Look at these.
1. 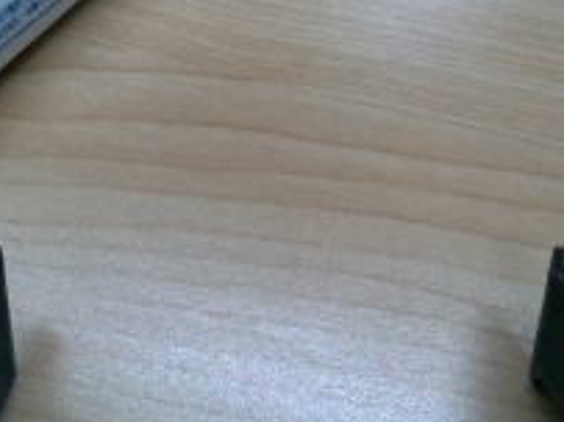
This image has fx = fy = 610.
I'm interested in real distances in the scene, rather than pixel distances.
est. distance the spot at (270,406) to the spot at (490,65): 91 millimetres
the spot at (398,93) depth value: 136 millimetres
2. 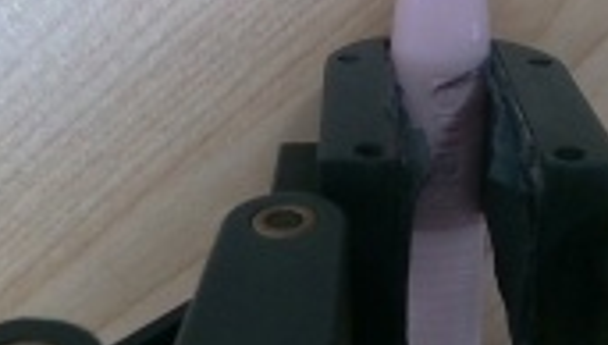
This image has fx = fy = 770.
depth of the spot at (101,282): 125 millimetres
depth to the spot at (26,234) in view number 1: 111 millimetres
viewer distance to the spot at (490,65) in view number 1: 142 millimetres
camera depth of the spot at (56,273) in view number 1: 108 millimetres
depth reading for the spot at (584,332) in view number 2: 81 millimetres
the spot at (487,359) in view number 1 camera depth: 108 millimetres
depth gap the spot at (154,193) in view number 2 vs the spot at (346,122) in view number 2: 37 millimetres
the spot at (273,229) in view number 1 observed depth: 116 millimetres
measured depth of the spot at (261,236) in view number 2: 75 millimetres
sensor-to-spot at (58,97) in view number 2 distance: 117 millimetres
